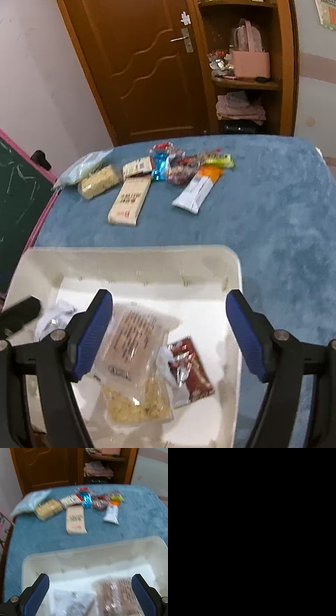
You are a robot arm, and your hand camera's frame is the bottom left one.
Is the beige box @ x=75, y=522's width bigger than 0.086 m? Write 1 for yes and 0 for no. 0
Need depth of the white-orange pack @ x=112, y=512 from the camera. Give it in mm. 387 mm
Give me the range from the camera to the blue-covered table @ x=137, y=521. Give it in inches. 15.5 in
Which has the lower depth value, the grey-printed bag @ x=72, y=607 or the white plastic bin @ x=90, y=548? the grey-printed bag
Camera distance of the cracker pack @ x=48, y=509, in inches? 14.6 in
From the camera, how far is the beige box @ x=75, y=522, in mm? 360 mm
